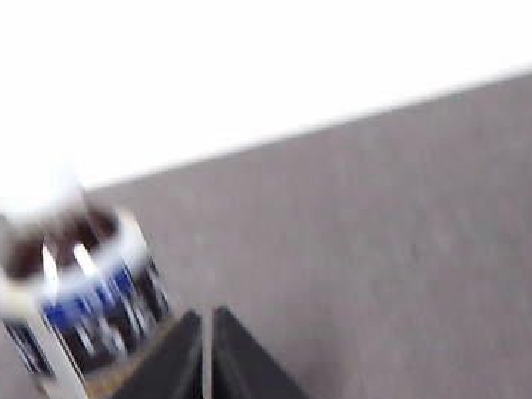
How far ahead of your fingertips is the bottle, counting only the way the gripper faces?
About 9.9 centimetres.
Before grasping the bottle, does the gripper need to go left? Yes or no?
Yes.
